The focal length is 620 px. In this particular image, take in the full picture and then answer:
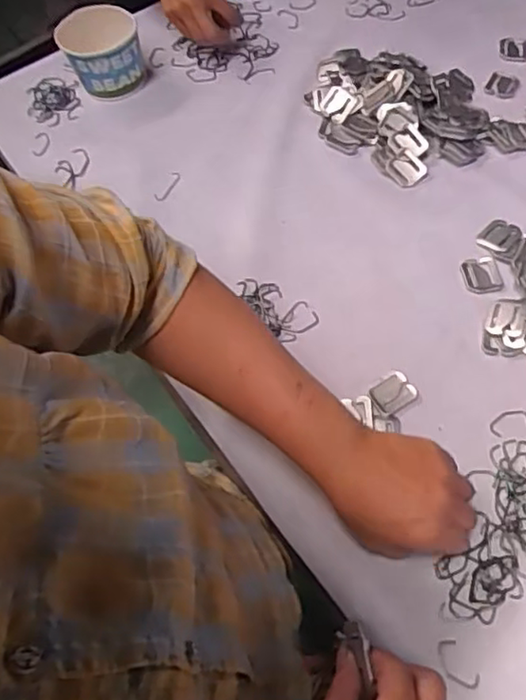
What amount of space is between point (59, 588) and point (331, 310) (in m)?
0.384

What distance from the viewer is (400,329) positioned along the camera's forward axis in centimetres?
57.8

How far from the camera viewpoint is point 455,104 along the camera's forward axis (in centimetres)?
67.6

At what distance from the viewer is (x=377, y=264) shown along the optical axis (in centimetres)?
61.2

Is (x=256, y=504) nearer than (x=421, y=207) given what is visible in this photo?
Yes

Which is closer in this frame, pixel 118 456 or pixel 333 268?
pixel 118 456

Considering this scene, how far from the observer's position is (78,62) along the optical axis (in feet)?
2.328

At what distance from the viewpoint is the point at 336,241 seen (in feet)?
2.077

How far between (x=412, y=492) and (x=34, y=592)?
0.822ft

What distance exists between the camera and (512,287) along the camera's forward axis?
0.572 metres

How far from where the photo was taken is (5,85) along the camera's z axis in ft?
2.545

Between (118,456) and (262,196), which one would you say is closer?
(118,456)

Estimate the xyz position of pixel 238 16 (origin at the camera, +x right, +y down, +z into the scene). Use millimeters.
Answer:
(-32, -424, 755)

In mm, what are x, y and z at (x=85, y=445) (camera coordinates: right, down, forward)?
(-80, 43, 302)

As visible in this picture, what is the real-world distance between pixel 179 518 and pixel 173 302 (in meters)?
0.151

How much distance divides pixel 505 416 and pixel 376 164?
0.312 m

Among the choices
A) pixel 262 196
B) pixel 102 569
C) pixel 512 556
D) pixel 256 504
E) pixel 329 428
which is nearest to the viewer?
pixel 102 569

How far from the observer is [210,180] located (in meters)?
0.694

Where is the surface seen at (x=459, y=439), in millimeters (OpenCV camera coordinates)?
(166, 75, 519)

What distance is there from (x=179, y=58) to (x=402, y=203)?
36.7 centimetres

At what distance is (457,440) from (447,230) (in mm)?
221

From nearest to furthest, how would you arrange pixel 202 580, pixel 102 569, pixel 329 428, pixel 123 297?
pixel 102 569, pixel 202 580, pixel 123 297, pixel 329 428

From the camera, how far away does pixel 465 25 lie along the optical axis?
2.448 ft
